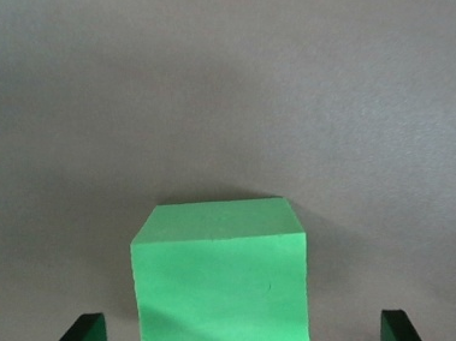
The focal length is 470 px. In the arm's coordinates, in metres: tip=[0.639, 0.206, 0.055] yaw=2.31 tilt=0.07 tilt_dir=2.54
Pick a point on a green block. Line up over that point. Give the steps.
Green block: at (219, 268)
Where the gripper would land: (244, 317)
Offset right in the image: about -0.008 m
Offset up in the image: about 0.018 m
Image right, in the arm's axes = (cos(yaw), sin(yaw)) = (cos(2.31), sin(2.31)) = (-0.674, 0.739)
Image up, in the arm's axes = (-sin(yaw), cos(yaw)) = (-0.739, -0.674)
Move = offset right * image right + offset up * image up = -0.008 * (-0.674, 0.739) + 0.018 * (-0.739, -0.674) = (-0.008, -0.018) m
Target = tip + move = (0.639, 0.206) + (-0.008, -0.018) = (0.631, 0.188) m
Distance to move = sqrt((-0.008)^2 + (-0.018)^2) = 0.01970 m
Lined up to begin with (within 0.02 m)? 0.01970 < 0.02, so yes
